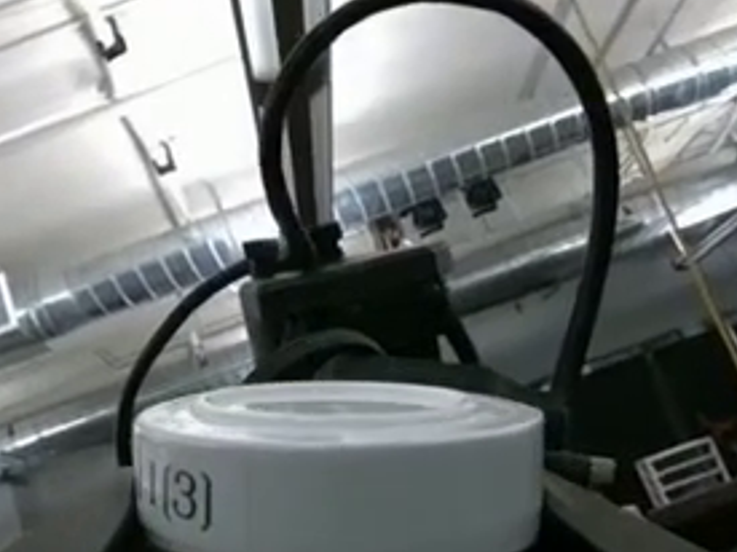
**Depth estimate for the white lid at pixel x=339, y=480, please. Answer in a sentence.**
Measured from the camera, the white lid at pixel x=339, y=480 is 0.08 metres away.

**How much more distant than the point at x=100, y=545 is the point at x=727, y=280? Answer in a sentence.**
Along the optical axis, the point at x=727, y=280 is offset behind the point at x=100, y=545 by 5.07 metres.

**How far off is the point at x=186, y=547 from whoever took this picture? Answer in a sentence.**
The z-distance from the camera to the point at x=186, y=547 is 0.08 metres.

**Depth to the point at x=1, y=89, please. Answer in a sentence.**
The point at x=1, y=89 lies at roughly 3.18 metres from the camera.

